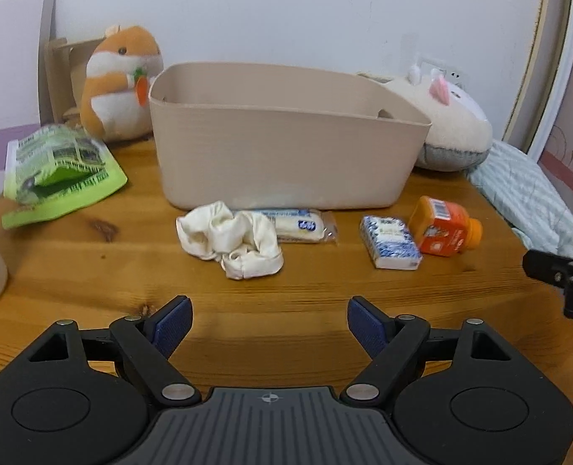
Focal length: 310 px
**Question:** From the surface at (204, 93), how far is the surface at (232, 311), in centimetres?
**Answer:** Roughly 30.7 cm

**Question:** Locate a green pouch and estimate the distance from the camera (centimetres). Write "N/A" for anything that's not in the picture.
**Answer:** (58, 170), 27.9 cm

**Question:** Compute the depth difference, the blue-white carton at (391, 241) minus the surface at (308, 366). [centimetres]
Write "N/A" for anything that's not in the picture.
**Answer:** Roughly 8.6 cm

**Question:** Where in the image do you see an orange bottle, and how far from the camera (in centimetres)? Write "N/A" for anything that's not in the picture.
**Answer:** (444, 229), 28.4 cm

